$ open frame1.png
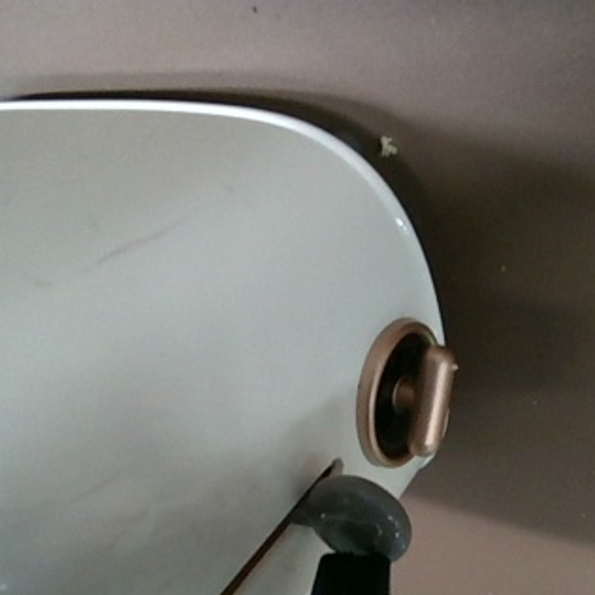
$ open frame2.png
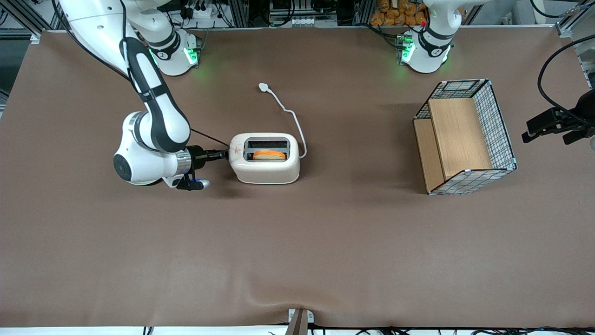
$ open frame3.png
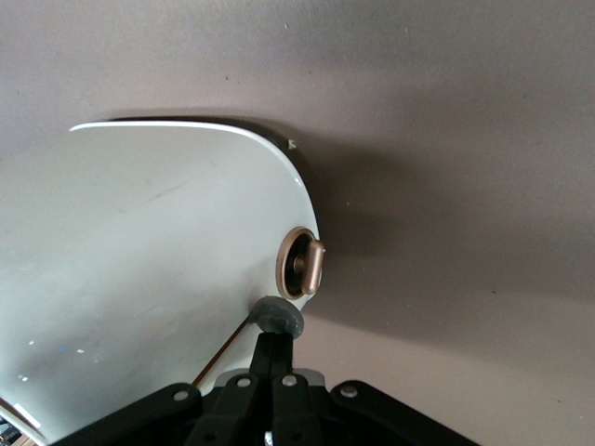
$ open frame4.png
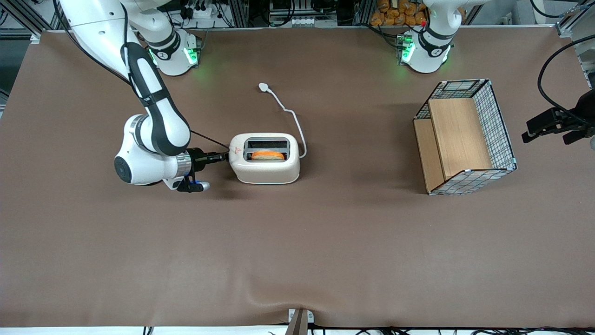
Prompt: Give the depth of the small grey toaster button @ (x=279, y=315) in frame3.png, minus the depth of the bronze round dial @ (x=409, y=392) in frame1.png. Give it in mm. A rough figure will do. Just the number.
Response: -38

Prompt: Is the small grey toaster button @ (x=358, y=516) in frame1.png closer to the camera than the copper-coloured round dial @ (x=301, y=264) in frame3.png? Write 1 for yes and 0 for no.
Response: 1

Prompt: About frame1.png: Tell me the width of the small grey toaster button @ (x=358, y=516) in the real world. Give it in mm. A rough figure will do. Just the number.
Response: 16

